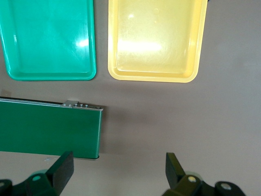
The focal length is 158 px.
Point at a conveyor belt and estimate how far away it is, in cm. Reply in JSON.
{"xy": [49, 128], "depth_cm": 44.0}
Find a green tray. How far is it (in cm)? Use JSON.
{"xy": [47, 39], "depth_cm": 45.2}
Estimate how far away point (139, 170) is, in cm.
56.1
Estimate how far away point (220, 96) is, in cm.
51.2
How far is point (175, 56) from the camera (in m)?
0.48
